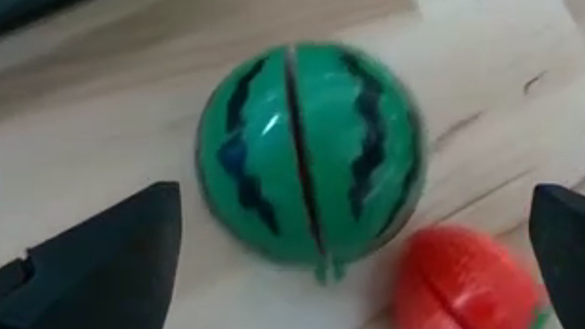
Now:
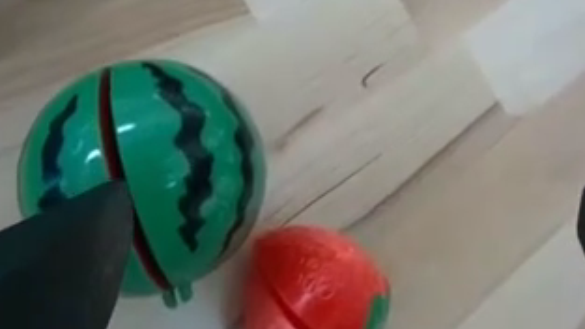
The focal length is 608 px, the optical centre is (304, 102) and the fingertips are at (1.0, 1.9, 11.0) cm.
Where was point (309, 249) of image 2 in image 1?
[469, 248]
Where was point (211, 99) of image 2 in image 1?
[385, 79]
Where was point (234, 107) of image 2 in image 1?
[404, 93]
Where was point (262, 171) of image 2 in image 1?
[426, 160]
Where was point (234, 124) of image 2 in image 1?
[405, 106]
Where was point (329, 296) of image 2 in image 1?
[490, 298]
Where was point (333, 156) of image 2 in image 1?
[490, 162]
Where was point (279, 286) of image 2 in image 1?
[437, 281]
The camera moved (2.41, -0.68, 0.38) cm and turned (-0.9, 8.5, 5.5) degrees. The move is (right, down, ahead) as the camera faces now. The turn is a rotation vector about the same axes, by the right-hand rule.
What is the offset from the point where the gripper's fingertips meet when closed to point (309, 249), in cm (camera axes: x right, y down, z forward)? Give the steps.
Same point in image 1: (469, 248)
Lens distortion: small
With the camera's turn undone = (469, 248) rotated by (0.9, -8.5, -5.5) degrees = (387, 222)
Parallax in x = 387 - 309 = 78 px
Pixels from centre = 387 - 304 = 83 px
Depth = (focal length · move right - pixels from centre · move ahead) / parallax = (608 · 2.41 - 83 · 0.38) / 78 = (1465.28 - 31.54) / 78 = 1433.74 / 78 = 18.4 cm
Right of the camera = (x - centre x) · depth / focal length = (309 - 304) · 18.4 / 608 = 0.2 cm
Down from the camera = (y - centre y) · depth / focal length = (249 - 102) · 18.4 / 608 = 4.4 cm
Offset = (right, down, depth) - fingertips = (0.2, 4.4, 18.4) - (1.0, 1.9, 11.0) = (-0.8, 2.5, 7.4) cm
Between the fingers? no
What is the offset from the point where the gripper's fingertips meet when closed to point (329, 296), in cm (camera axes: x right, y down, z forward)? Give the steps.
Same point in image 1: (490, 298)
Lens distortion: small
With the camera's turn undone = (490, 298) rotated by (0.9, -8.5, -5.5) degrees = (411, 267)
Parallax in x = 411 - 329 = 82 px
Pixels from centre = 411 - 304 = 107 px
Depth = (focal length · move right - pixels from centre · move ahead) / parallax = (608 · 2.41 - 107 · 0.38) / 82 = (1465.28 - 40.66) / 82 = 1424.62 / 82 = 17.4 cm
Right of the camera = (x - centre x) · depth / focal length = (329 - 304) · 17.4 / 608 = 0.7 cm
Down from the camera = (y - centre y) · depth / focal length = (296 - 102) · 17.4 / 608 = 5.6 cm
Offset = (right, down, depth) - fingertips = (0.7, 5.6, 17.4) - (1.0, 1.9, 11.0) = (-0.3, 3.7, 6.4) cm
Between the fingers? no
